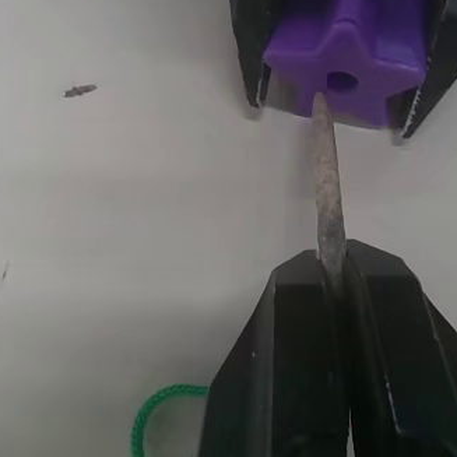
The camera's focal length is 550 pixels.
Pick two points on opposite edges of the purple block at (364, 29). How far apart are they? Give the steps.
Physical size: about 3.1 cm
Edges: (286, 1), (425, 51)
Size in pixels = sqrt((425 - 286)^2 + (51 - 1)^2) = 148 px
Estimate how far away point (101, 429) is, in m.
0.096
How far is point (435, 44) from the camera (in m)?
0.104
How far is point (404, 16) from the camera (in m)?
0.109
